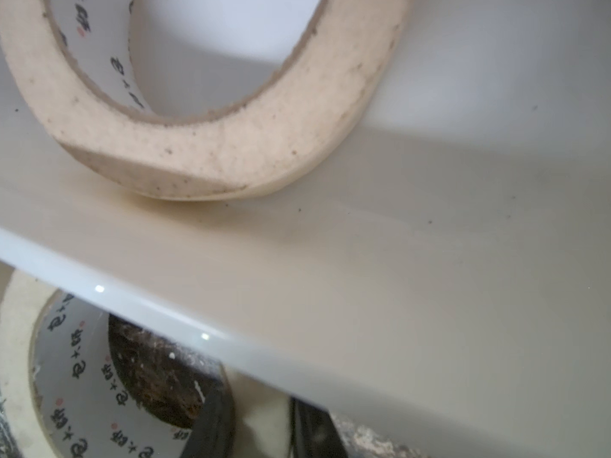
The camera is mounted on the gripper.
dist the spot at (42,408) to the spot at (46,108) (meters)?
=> 0.102
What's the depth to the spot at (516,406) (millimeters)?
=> 50
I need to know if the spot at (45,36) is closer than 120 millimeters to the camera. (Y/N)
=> Y.
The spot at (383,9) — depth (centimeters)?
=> 6.8
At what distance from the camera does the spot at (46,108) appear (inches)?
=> 2.9
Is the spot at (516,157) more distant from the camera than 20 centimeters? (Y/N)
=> N.
